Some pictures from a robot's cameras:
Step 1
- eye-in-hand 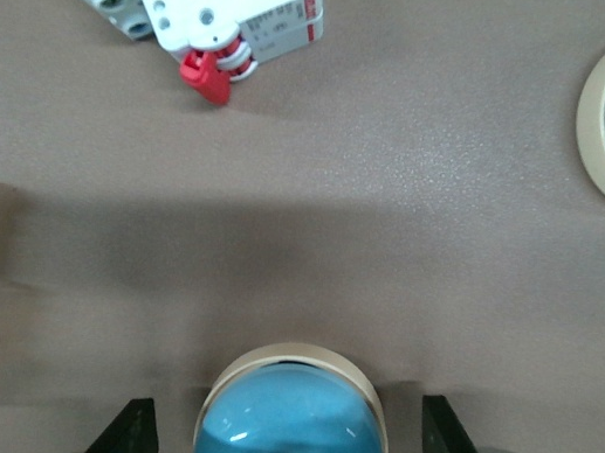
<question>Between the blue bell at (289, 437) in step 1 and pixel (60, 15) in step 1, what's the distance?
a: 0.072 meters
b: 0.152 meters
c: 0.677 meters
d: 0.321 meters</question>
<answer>b</answer>
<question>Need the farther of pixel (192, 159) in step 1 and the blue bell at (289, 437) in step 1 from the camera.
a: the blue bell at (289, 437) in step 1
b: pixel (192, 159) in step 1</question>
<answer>b</answer>
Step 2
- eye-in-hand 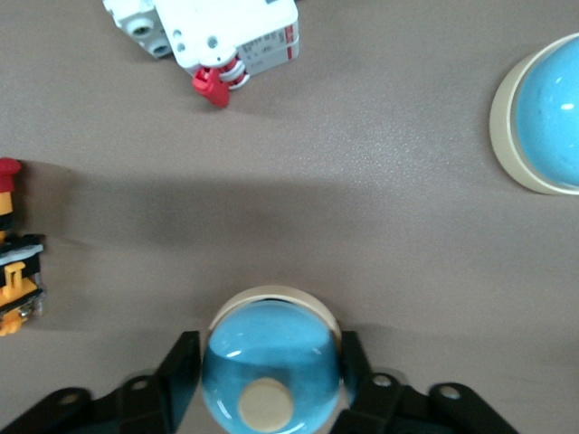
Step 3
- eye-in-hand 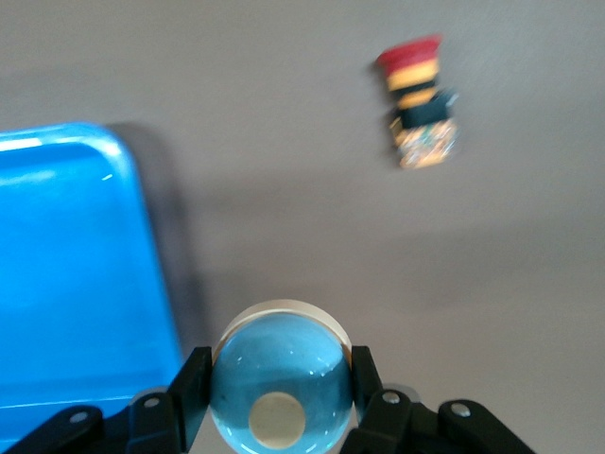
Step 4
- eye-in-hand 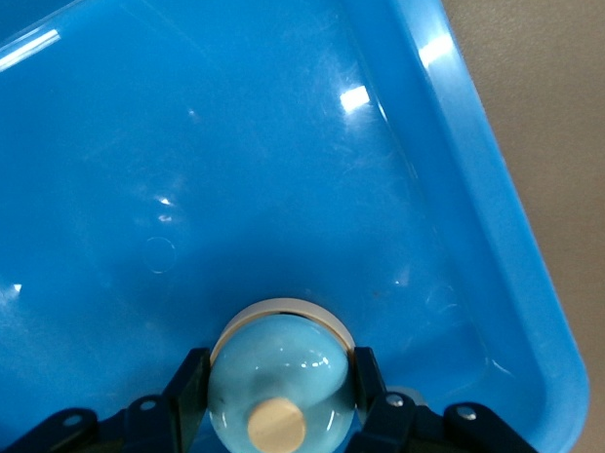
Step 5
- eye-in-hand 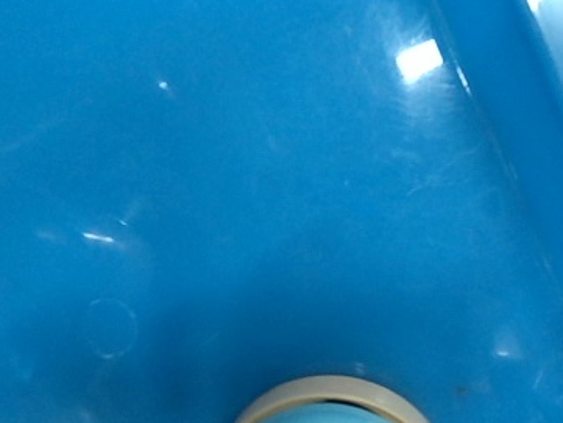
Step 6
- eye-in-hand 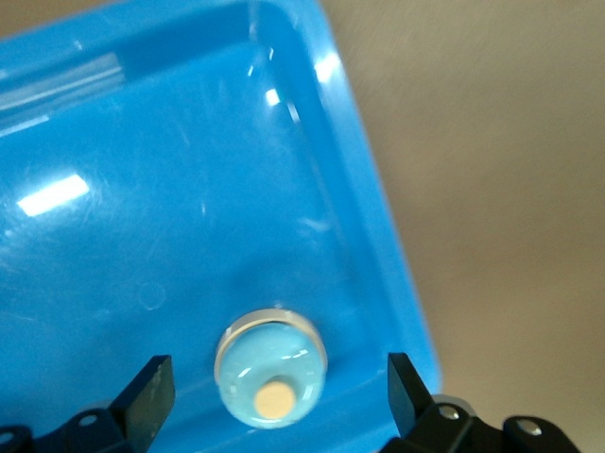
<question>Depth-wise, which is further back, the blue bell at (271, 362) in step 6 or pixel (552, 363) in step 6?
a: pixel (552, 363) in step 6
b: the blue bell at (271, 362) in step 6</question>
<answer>a</answer>
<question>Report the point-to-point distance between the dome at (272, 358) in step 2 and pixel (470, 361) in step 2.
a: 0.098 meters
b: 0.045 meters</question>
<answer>a</answer>
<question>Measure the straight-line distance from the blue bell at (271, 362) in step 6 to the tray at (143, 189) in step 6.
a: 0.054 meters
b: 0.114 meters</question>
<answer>b</answer>
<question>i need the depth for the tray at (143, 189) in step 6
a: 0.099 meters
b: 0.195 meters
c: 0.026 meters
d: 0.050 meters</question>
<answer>b</answer>
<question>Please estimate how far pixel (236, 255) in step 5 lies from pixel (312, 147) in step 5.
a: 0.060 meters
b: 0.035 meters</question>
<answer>b</answer>
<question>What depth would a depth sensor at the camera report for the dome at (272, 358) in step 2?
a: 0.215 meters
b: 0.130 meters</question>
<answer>b</answer>
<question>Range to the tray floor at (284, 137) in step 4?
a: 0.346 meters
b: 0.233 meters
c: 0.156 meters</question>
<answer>c</answer>
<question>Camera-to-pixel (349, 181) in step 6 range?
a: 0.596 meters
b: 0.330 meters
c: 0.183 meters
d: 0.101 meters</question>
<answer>c</answer>
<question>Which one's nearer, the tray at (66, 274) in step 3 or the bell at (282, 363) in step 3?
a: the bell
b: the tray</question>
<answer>a</answer>
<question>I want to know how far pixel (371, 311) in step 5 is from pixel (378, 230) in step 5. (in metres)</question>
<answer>0.021 meters.</answer>
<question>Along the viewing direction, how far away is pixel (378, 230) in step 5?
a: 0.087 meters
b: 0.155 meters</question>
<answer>b</answer>
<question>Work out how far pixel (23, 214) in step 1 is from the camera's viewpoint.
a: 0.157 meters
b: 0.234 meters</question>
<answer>a</answer>
